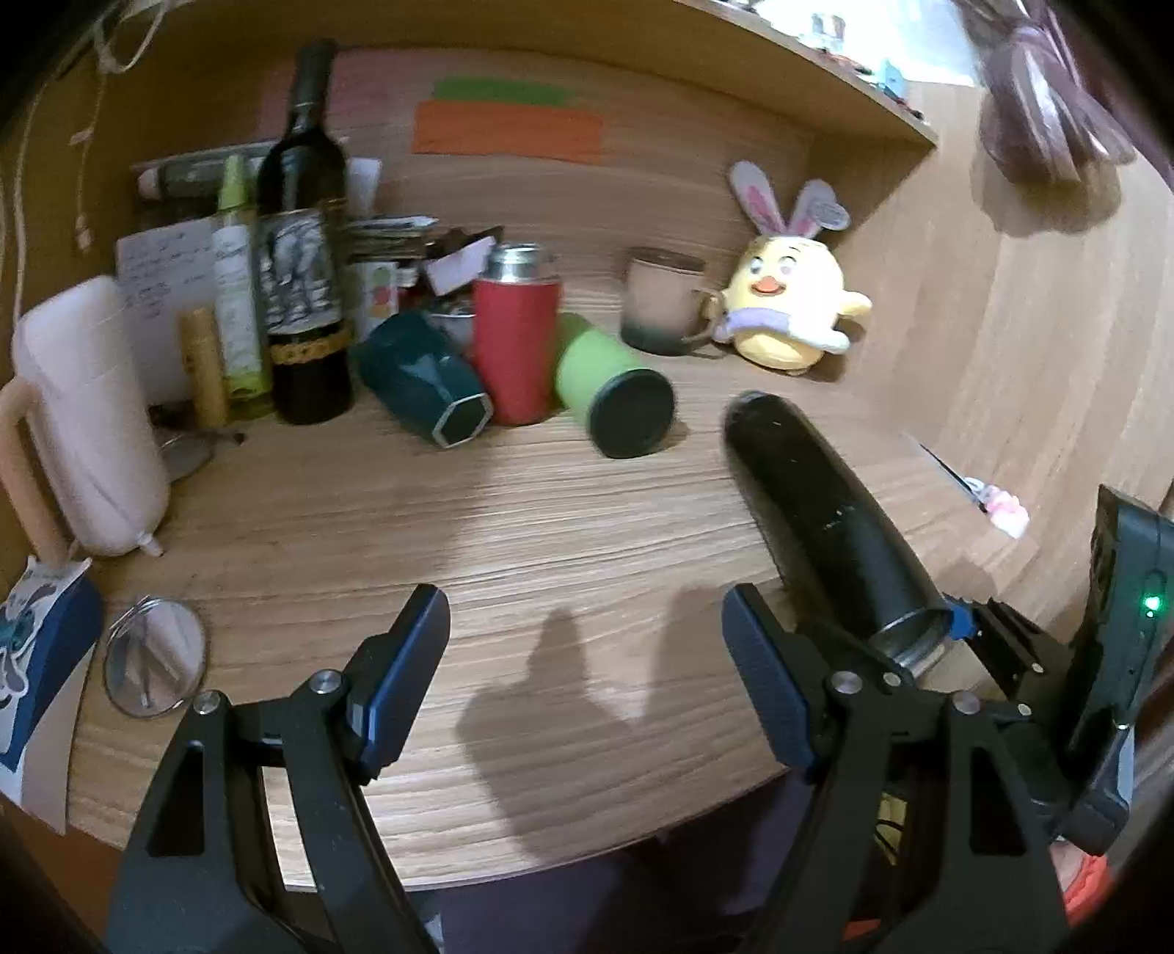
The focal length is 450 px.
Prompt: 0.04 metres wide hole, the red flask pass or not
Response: No

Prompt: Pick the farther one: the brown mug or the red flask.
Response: The brown mug

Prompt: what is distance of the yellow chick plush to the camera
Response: Roughly 0.452 metres

